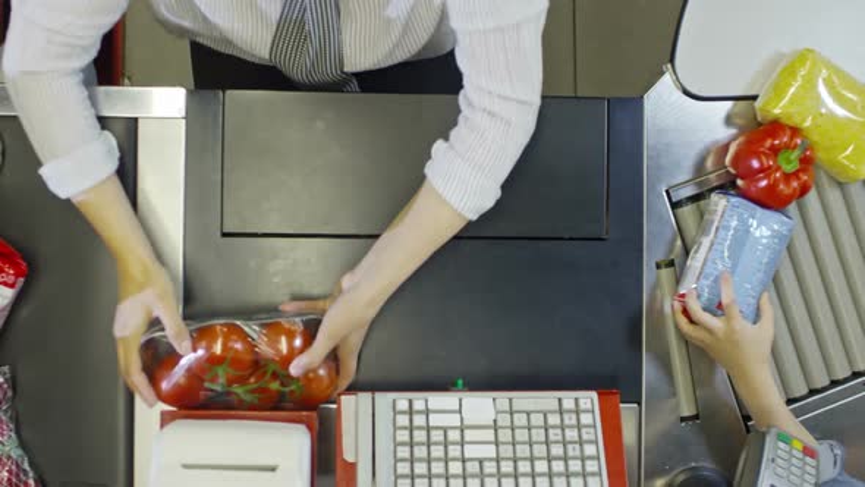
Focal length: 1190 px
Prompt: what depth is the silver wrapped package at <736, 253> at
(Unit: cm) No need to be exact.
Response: I'd estimate 133 cm.

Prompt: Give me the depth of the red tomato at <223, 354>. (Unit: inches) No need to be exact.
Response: 51 in from the camera.

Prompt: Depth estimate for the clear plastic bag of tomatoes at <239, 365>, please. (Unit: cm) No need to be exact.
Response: Around 129 cm.

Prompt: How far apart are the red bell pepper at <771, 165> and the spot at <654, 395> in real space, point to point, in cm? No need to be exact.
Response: Roughly 29 cm in a straight line.

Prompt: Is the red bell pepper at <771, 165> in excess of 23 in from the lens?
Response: Yes.

